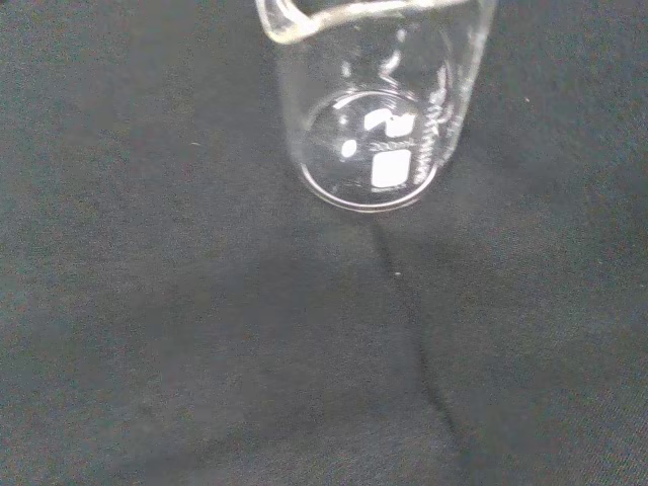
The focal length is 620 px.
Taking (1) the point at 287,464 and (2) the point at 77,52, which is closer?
(1) the point at 287,464

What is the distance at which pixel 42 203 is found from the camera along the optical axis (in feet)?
0.763

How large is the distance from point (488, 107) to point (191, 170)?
120mm

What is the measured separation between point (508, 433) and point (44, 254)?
0.169m

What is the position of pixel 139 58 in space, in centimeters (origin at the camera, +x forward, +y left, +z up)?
(26.3, 7.9, 7.9)

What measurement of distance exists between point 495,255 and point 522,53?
9.5 cm

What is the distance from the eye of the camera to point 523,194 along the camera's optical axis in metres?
0.231

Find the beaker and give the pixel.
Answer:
(374, 111)

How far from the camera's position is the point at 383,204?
0.230 m

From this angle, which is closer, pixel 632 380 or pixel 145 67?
pixel 632 380

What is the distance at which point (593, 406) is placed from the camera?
0.197m

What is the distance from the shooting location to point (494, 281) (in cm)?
21.7

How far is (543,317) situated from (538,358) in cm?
1.5

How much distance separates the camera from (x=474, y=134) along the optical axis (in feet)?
0.798

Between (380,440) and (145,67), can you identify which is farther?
(145,67)

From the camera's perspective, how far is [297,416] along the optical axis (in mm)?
198

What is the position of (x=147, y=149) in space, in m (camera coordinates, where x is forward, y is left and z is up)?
(0.243, 0.070, 0.037)

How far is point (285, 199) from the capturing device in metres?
0.232
